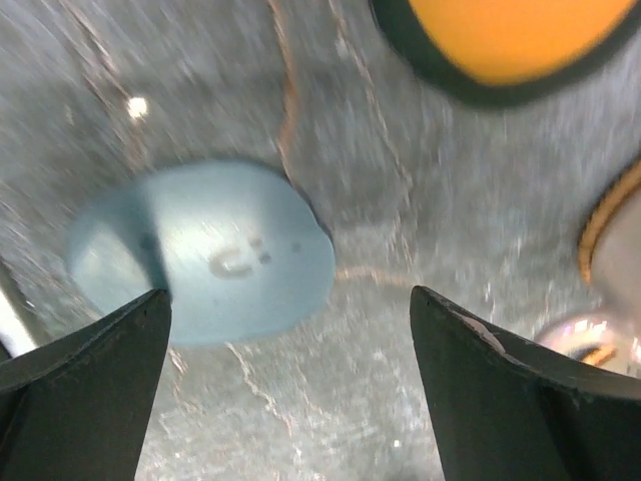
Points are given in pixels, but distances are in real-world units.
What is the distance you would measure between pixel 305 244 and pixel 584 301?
148mm

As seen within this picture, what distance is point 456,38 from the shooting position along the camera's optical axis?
112 millimetres

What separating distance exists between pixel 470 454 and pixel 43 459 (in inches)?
3.43

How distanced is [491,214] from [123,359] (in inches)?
5.07

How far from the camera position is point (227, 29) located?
0.324 ft

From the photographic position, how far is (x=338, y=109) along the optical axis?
118mm

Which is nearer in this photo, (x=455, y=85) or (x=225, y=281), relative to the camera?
(x=455, y=85)

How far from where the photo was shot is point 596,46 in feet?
0.403

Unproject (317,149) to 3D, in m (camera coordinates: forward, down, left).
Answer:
(0.125, -0.026, 0.001)

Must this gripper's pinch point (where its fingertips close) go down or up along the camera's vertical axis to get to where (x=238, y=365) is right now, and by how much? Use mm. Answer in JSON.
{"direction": "down", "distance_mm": 35}

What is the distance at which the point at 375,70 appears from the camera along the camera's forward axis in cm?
11.4

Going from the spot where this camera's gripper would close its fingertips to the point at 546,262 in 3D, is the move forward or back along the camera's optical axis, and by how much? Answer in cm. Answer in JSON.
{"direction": "forward", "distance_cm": 3.7}

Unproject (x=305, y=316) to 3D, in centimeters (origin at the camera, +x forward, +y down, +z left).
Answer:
(17.4, 3.0, 0.6)

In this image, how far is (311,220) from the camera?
0.467ft

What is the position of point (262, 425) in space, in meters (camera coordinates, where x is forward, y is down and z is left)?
(0.227, 0.098, 0.031)

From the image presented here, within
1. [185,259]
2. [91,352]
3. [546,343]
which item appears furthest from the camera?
[546,343]

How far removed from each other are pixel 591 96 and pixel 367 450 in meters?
0.233

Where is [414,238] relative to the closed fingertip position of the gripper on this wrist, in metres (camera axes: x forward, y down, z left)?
(0.010, -0.020, -0.045)

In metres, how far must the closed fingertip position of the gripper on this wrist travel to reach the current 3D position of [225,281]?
0.023

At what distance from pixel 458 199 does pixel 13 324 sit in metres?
0.159

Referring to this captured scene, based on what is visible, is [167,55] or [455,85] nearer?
[167,55]

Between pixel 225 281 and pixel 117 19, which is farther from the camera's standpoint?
pixel 225 281

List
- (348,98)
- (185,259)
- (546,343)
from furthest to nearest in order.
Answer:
(546,343), (185,259), (348,98)

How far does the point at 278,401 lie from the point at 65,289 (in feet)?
0.387

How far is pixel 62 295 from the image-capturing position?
0.139m

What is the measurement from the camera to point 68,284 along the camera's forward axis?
0.449ft

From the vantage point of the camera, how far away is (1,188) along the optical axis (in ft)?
0.363
